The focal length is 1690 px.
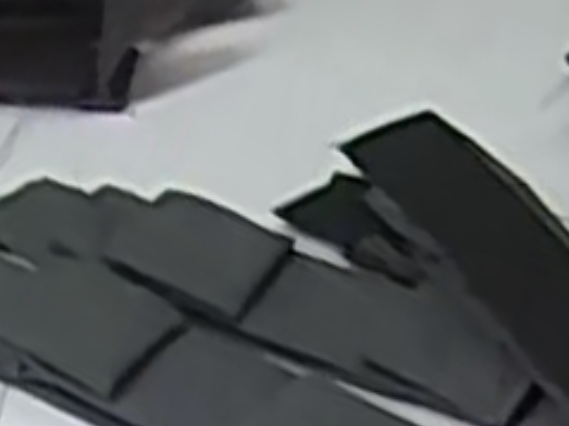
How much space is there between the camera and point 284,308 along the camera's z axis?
1.847 ft

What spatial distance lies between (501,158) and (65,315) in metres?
0.171

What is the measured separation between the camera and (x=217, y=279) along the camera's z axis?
0.570 meters

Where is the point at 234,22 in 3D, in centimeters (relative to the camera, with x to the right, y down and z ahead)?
(-2.1, -8.3, 73.7)

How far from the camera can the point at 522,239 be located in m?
0.566

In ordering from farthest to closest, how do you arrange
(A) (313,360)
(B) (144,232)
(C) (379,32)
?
(C) (379,32) > (B) (144,232) > (A) (313,360)

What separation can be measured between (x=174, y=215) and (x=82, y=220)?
33 mm

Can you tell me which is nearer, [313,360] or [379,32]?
[313,360]

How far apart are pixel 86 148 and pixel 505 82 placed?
0.584 ft

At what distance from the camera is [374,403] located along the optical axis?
521 millimetres

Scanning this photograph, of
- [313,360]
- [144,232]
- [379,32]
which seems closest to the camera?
[313,360]

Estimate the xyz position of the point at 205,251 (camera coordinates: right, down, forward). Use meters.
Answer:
(-0.027, 0.013, 0.581)

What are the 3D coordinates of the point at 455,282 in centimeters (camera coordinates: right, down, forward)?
(5.6, 2.3, 55.0)

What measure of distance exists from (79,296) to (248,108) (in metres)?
0.154

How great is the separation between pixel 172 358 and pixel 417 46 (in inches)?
9.28

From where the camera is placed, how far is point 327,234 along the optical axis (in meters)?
0.604

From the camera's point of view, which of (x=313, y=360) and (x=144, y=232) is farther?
(x=144, y=232)

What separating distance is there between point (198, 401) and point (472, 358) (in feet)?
0.287

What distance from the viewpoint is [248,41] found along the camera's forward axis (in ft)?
2.378

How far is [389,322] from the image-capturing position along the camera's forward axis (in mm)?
548

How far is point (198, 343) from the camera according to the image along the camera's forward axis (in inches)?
21.58

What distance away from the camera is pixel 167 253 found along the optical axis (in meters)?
0.579
